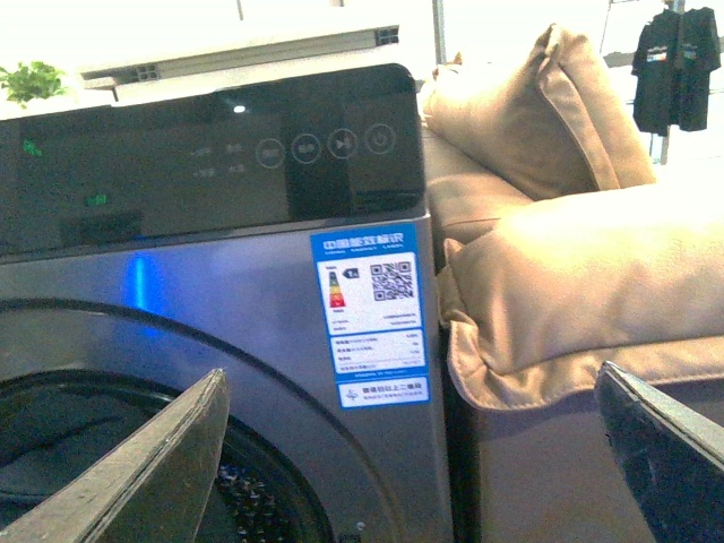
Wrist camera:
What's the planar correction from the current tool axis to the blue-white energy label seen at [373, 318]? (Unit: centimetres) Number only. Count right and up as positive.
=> -0.1, -11.0
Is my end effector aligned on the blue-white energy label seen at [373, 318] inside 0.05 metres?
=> No.
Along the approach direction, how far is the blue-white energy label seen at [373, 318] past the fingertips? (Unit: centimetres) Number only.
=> 17.8
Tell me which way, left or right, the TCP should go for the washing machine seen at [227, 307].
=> left
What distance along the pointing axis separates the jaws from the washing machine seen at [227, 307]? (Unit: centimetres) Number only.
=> 18.2
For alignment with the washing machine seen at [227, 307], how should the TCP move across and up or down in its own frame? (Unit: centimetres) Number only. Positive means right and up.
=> -10.1, -10.4
